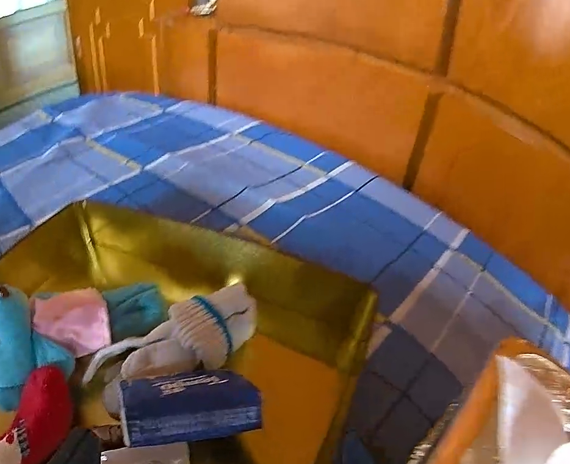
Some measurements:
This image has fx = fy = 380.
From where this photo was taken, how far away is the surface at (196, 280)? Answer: about 30.4 centimeters
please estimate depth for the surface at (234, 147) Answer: about 51.6 centimeters
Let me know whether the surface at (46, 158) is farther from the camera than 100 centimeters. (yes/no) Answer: no
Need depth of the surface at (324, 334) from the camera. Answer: about 27.6 centimeters
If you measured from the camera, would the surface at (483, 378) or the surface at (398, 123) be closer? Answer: the surface at (483, 378)
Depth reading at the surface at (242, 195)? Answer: about 41.3 centimeters
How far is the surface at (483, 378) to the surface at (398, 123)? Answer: about 37.9 centimeters
